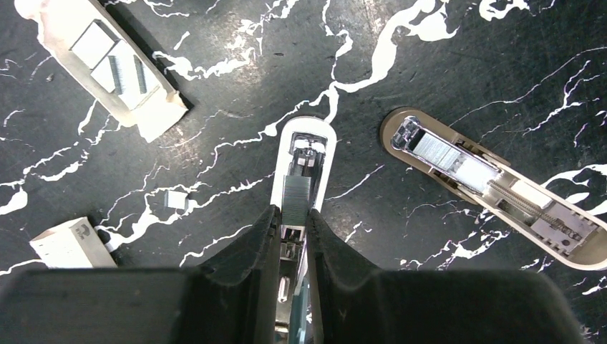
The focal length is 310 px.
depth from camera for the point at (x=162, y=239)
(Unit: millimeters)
199
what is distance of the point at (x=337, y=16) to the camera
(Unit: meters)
0.151
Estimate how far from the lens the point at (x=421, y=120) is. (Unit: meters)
0.161
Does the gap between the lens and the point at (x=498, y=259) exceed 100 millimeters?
Yep
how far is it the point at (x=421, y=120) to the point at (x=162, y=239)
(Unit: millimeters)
172
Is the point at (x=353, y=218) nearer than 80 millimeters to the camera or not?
Nope
